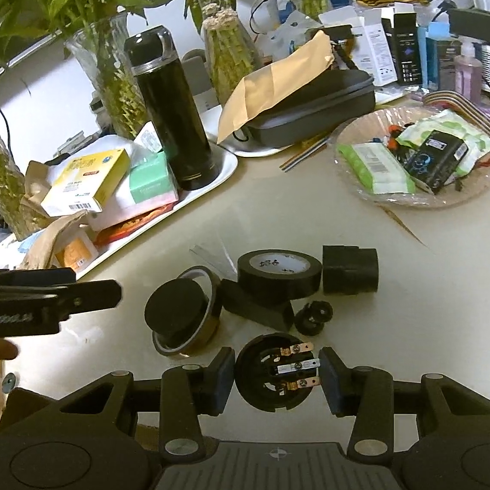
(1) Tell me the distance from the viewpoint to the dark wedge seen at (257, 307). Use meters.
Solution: around 0.264 m
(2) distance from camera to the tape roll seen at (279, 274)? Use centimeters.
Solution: around 25.8 cm
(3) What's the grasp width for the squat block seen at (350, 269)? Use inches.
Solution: around 1.8 in
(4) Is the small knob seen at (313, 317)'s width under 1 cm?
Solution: no
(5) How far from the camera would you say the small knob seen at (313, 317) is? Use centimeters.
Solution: around 25.0 cm
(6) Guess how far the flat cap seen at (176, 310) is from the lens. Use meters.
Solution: around 0.260 m
